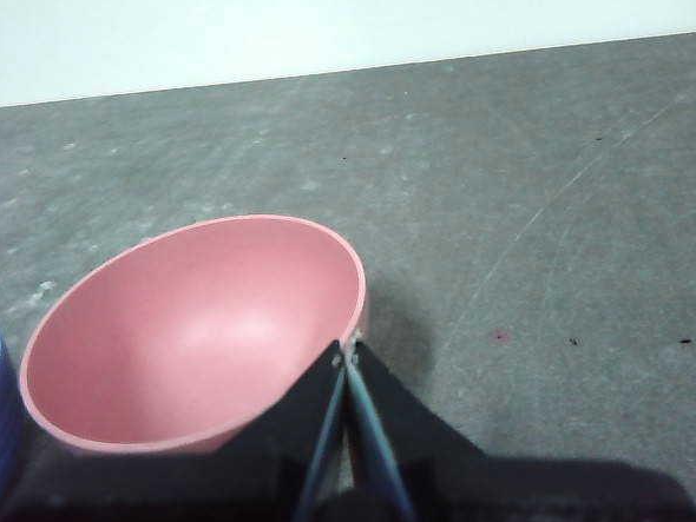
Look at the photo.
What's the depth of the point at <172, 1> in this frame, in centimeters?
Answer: It's about 72.0 centimeters away.
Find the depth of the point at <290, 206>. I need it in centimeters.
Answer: Looks like 44.4 centimeters.
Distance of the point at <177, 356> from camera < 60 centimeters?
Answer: Yes.
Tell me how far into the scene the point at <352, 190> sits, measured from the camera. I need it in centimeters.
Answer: Depth: 45.1 centimeters.
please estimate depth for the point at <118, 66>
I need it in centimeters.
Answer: Its depth is about 78.4 centimeters.
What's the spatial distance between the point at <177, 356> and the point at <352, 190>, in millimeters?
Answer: They're about 229 millimeters apart.
